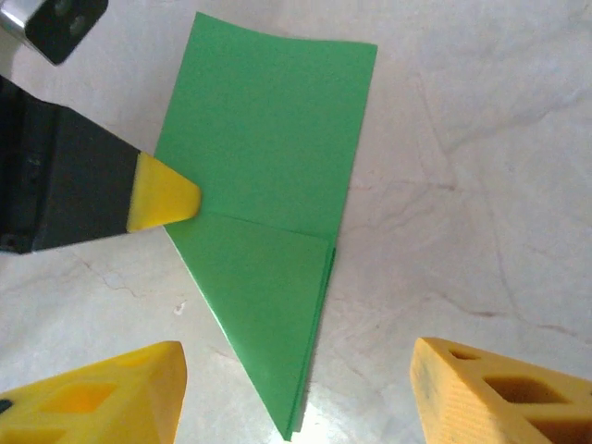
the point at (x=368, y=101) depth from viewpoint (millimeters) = 182
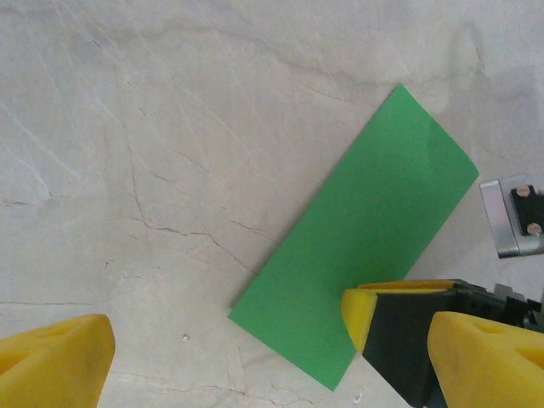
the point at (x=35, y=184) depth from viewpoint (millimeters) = 163
